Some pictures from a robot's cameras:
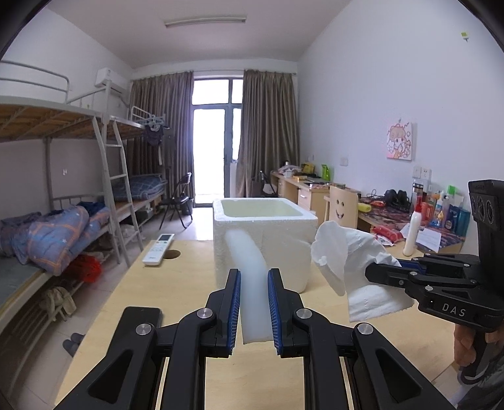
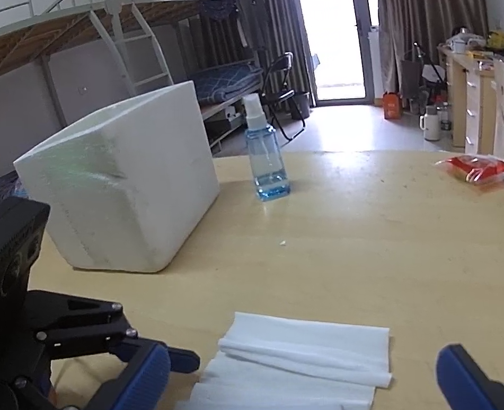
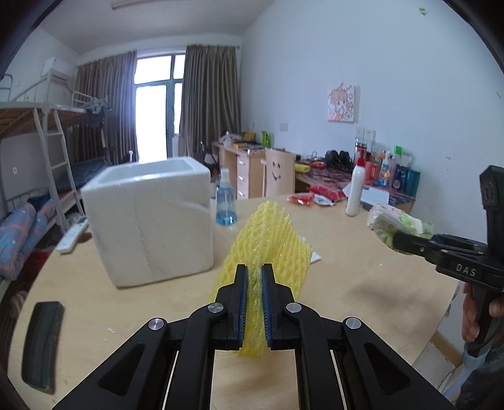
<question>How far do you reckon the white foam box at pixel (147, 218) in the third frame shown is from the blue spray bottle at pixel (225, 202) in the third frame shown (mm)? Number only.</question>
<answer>224</answer>
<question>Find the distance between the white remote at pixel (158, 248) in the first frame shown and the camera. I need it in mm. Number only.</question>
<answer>509</answer>
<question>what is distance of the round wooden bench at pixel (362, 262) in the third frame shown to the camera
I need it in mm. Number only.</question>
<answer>327</answer>
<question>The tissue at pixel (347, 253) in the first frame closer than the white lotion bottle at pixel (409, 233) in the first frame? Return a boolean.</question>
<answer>True</answer>
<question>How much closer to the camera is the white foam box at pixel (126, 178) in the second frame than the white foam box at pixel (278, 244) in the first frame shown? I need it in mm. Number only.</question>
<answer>53</answer>
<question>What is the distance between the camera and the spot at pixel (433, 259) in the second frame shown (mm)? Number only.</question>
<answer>240</answer>
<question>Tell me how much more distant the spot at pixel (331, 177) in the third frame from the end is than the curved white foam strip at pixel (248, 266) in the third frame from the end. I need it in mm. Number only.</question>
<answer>2324</answer>
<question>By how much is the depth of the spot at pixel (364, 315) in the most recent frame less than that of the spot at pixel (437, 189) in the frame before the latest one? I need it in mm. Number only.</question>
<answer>116</answer>
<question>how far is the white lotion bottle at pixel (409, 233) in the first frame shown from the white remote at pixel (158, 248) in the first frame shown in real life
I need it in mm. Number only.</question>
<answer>762</answer>
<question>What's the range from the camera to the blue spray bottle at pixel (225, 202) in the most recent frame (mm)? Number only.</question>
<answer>429</answer>
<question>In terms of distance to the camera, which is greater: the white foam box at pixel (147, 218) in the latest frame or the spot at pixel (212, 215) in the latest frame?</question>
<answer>spot at pixel (212, 215) in the latest frame</answer>
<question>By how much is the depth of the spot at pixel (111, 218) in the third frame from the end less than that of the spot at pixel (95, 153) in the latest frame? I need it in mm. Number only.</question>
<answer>914</answer>
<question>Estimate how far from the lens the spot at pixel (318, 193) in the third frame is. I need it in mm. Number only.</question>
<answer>658</answer>
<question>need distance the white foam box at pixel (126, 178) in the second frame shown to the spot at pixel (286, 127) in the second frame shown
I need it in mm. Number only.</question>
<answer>3007</answer>
